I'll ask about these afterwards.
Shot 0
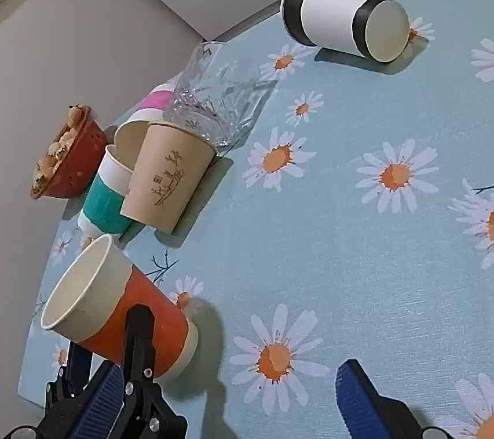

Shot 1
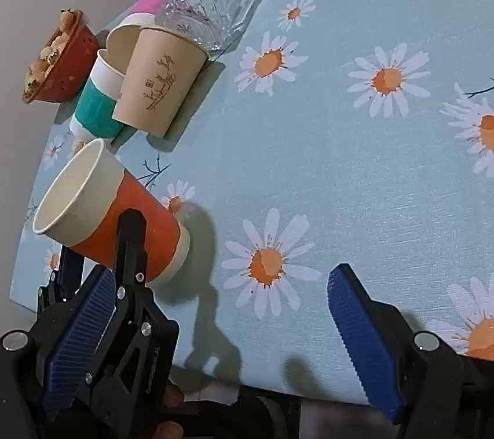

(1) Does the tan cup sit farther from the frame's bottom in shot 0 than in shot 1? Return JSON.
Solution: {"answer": "no"}
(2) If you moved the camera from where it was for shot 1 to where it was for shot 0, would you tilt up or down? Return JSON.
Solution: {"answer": "up"}
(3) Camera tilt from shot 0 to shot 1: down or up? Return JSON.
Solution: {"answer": "down"}
